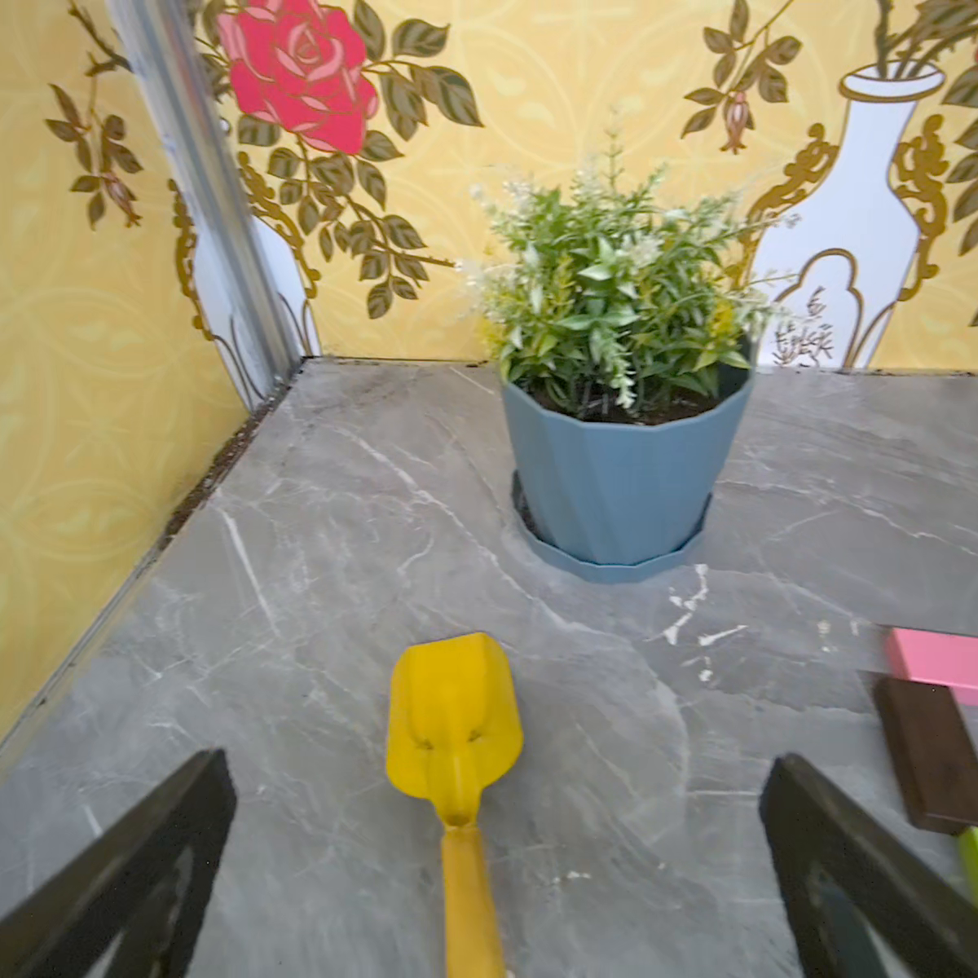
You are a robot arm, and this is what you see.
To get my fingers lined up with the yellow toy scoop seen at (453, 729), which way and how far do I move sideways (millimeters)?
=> left: 16 mm
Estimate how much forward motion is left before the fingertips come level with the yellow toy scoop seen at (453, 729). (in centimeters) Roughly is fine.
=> 12 cm
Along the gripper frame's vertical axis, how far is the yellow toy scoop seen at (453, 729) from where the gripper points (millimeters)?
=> down: 128 mm
